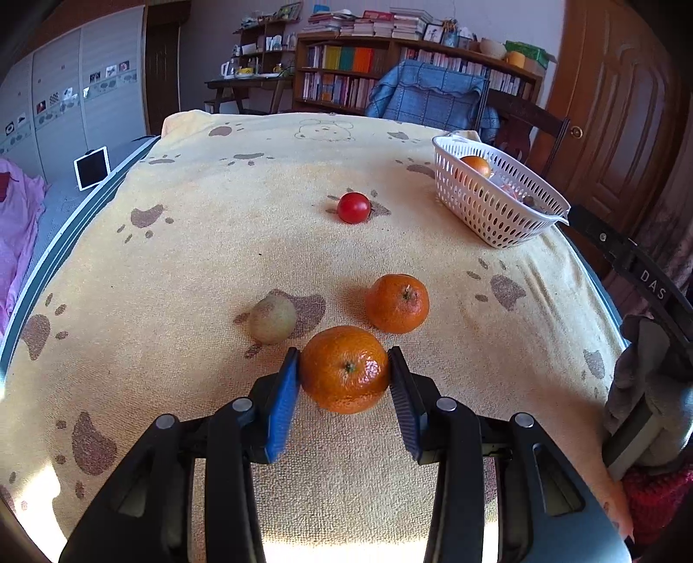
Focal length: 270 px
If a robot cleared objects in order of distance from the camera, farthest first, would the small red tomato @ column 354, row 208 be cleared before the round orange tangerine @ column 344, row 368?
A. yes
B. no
A
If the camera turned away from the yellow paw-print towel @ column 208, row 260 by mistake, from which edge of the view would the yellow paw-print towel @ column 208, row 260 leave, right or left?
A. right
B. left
B
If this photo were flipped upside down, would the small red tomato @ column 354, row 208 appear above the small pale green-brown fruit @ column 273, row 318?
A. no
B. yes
A
